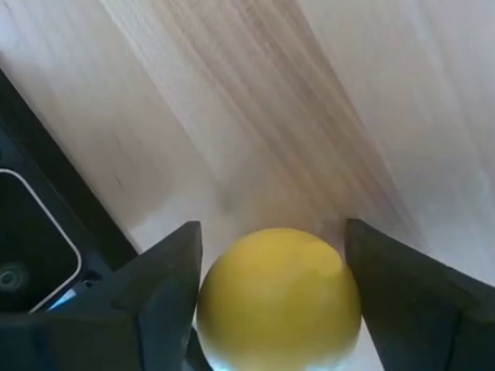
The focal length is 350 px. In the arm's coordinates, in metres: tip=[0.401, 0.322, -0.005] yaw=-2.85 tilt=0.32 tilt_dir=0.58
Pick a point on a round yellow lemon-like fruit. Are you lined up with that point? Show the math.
Round yellow lemon-like fruit: pixel (279, 299)
Where the gripper would land: (284, 241)
Error right in the picture ≈ 0.004 m
Error up in the picture ≈ 0.001 m
Picture right, in the arm's axes = (cos(yaw), sin(yaw)) = (cos(-2.85), sin(-2.85)) = (-0.958, -0.287)
Picture up, in the arm's axes = (-sin(yaw), cos(yaw)) = (0.287, -0.958)
Move = error right × picture right + error up × picture up = 0.004 × (-0.958, -0.287) + 0.001 × (0.287, -0.958) = (-0.004, -0.002) m
Goal = tip + move = (0.401, 0.322) + (-0.004, -0.002) = (0.397, 0.320) m
Length of the move = √((-0.004)² + (-0.002)²) = 0.004 m
Lined up (within 0.02 m)? 0.004 < 0.02, so yes
